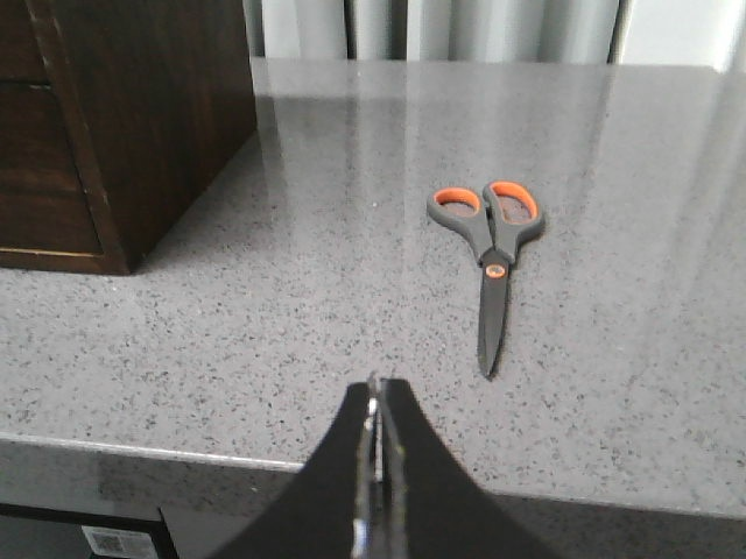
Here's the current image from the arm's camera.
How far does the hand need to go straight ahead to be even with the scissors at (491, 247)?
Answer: 9.4 inches
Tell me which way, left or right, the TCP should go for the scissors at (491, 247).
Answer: right
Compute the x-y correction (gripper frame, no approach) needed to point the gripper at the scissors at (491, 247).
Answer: 2.9 inches to the right and 1.7 inches down
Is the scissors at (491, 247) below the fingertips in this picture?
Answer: no
